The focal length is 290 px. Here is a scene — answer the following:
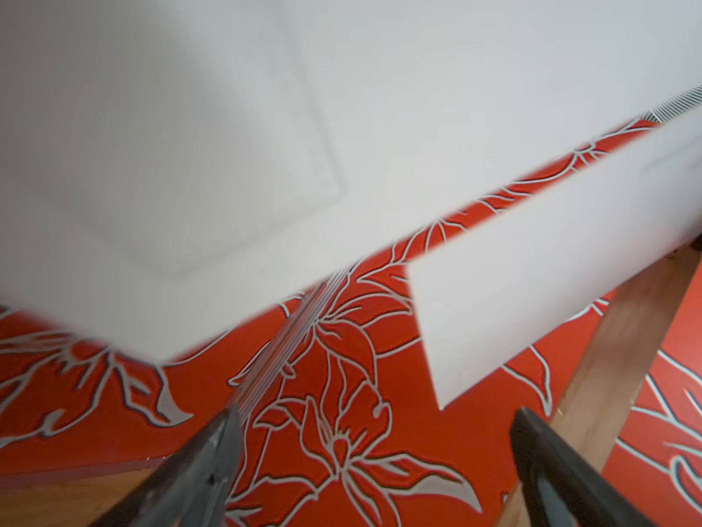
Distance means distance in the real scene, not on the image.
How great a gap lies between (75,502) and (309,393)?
0.980 ft

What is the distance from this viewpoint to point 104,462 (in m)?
0.428

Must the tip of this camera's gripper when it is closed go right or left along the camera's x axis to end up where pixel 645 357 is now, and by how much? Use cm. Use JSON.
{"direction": "right", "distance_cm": 15.1}

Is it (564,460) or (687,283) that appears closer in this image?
(564,460)

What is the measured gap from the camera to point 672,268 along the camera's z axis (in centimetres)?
15.3

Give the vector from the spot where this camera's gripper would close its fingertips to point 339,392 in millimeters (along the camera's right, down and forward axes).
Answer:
(-27, 165, 438)

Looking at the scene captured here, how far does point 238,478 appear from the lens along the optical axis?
0.536 meters

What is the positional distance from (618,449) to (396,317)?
35.0 centimetres

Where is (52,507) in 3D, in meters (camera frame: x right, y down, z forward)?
(-0.300, 0.230, 0.336)

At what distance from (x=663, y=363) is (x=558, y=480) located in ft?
1.629

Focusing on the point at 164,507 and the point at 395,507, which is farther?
the point at 395,507

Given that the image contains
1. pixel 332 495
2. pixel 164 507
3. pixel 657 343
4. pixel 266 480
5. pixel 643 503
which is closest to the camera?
pixel 164 507

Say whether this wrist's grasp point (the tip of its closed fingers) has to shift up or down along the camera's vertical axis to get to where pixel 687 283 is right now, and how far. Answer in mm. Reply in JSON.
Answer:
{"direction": "up", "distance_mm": 37}

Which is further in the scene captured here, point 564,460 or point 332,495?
point 332,495

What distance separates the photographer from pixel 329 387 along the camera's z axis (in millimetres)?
544

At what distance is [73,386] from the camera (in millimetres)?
365

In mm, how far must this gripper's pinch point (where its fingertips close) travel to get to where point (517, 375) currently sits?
438

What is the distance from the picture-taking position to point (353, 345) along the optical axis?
1.831 feet

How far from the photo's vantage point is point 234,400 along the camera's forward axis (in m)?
0.564

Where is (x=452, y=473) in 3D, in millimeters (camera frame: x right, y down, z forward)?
(149, 286, 427)

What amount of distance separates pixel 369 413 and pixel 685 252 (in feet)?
1.486

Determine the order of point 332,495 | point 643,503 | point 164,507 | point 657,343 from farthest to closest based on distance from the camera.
point 332,495 > point 643,503 > point 657,343 > point 164,507

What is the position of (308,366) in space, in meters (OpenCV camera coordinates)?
(-0.077, 0.181, 0.574)

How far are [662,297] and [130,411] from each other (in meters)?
0.568

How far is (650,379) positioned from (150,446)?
2.367 ft

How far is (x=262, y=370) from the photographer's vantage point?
576mm

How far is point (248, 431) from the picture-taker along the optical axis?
56.5cm
